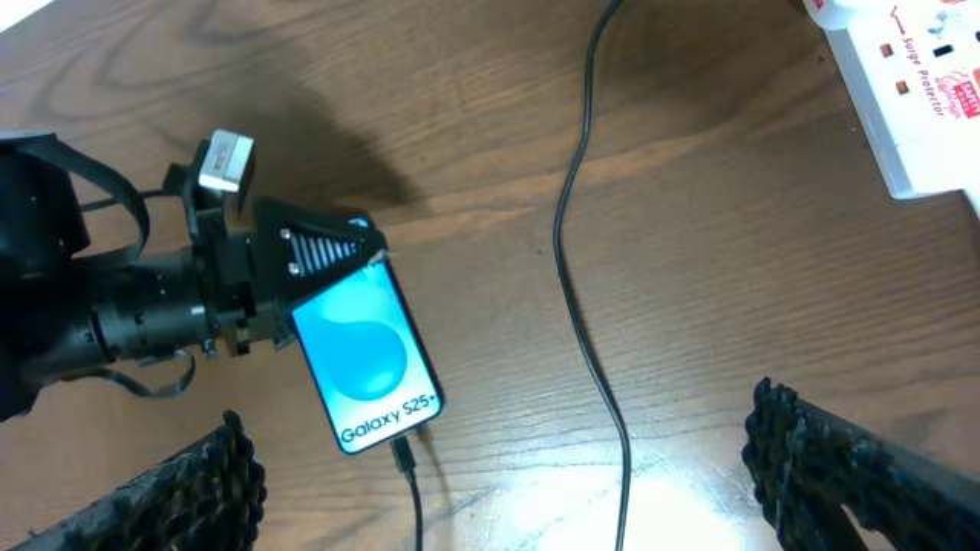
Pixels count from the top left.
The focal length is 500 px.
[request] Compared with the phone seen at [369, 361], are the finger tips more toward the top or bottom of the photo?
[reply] bottom
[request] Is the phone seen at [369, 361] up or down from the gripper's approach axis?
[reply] down
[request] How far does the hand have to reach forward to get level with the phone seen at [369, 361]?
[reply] 234 millimetres
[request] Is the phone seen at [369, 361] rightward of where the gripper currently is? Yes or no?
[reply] no
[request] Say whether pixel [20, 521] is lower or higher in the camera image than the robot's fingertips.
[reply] lower
